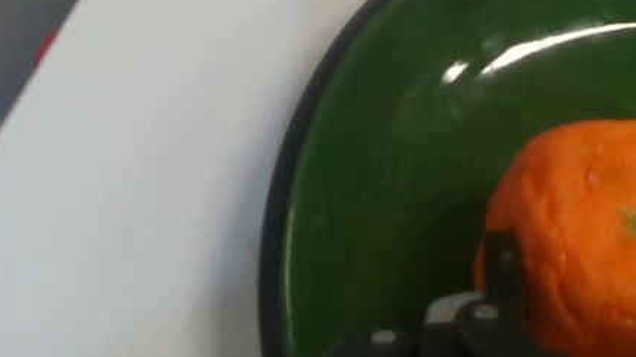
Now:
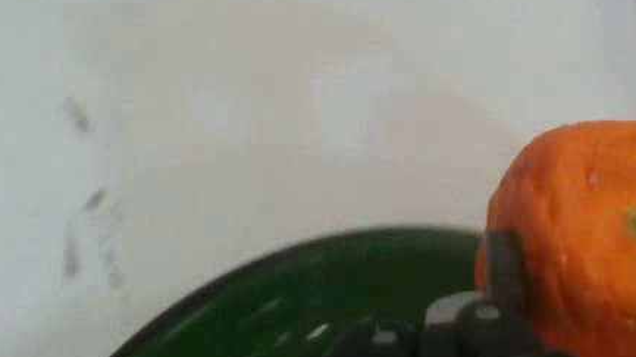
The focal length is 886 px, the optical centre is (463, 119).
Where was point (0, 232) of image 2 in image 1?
out of view
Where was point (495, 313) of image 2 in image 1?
on the gripper
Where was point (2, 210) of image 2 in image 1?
out of view
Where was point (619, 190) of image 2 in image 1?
moved
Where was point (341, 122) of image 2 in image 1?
out of view
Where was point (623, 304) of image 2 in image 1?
moved
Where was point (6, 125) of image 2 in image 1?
out of view
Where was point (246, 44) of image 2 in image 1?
out of view
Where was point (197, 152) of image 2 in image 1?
out of view
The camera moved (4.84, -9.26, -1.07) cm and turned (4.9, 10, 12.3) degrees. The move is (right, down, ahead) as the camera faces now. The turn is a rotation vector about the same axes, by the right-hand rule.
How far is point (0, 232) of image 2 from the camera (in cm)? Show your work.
In image 1: out of view, so can't triangulate
Depth ≈ 29.9 cm
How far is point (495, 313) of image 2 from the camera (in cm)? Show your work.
In image 1: it moves with the camera, so can't triangulate
Depth ≈ 13.6 cm
